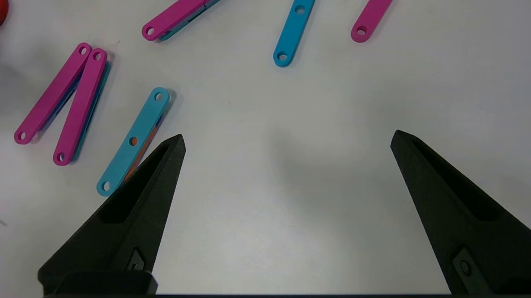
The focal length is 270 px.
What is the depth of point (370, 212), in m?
0.22
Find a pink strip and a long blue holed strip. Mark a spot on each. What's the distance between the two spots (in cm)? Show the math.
Pink strip: at (58, 88), depth ≈ 28.5 cm
Long blue holed strip: at (142, 130), depth ≈ 26.1 cm
Difference across the image ≈ 11.2 cm
Depth difference = 28.5 − 26.1 = 2.4 cm
Distance = √(difference across the image² + depth difference²) = √(11.2² + 2.4²) = 11.5 cm
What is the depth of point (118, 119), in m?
0.28
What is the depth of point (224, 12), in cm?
28.0
